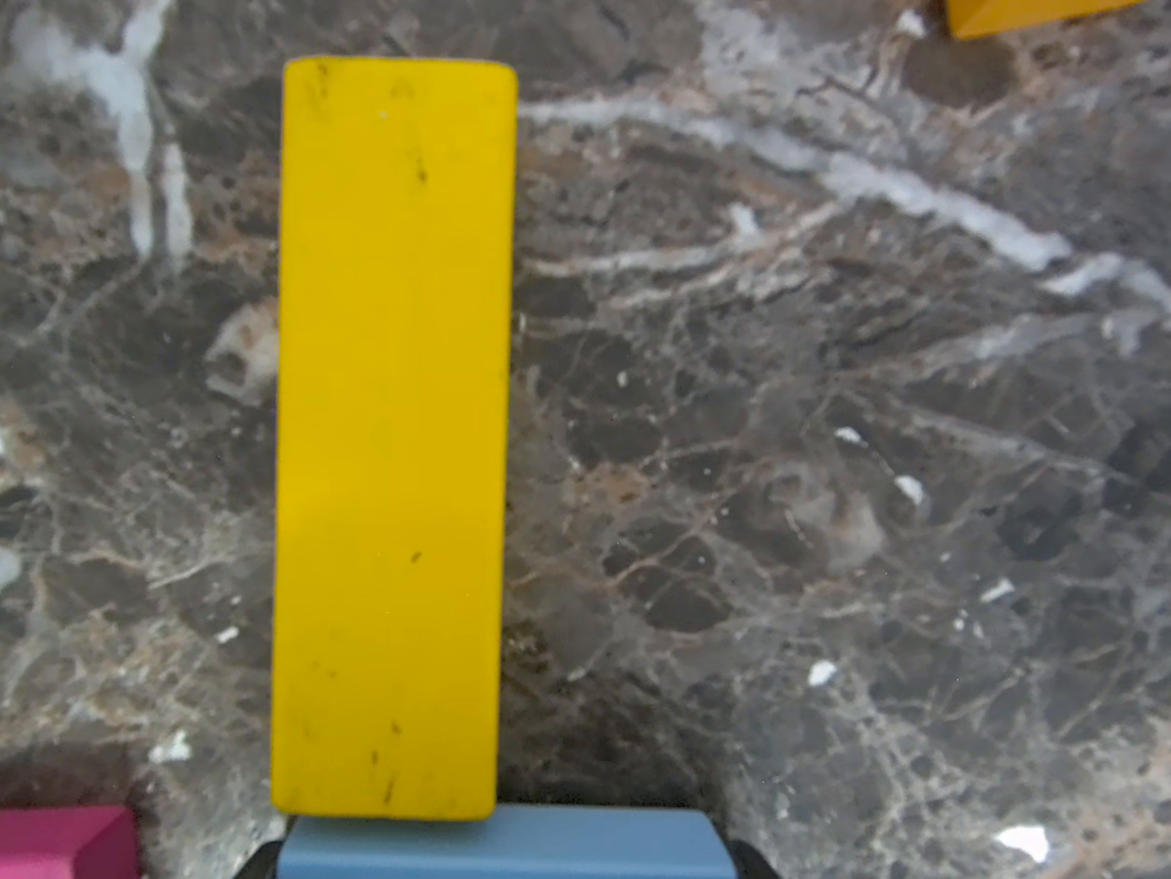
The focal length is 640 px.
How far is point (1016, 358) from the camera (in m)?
0.096
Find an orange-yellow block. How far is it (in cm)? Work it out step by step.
Pixel: (399, 133)
Edge pixels: (279, 435), (506, 442)
Size in pixels = √((506 - 279)² + (442 - 435)²) = 227 px
True size ≈ 2.9 cm
Distance = focal length × true size / size in pixels = 640 × 2.9 / 227 = 8.2 cm
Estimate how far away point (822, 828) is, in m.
0.099
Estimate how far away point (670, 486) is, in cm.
9.7
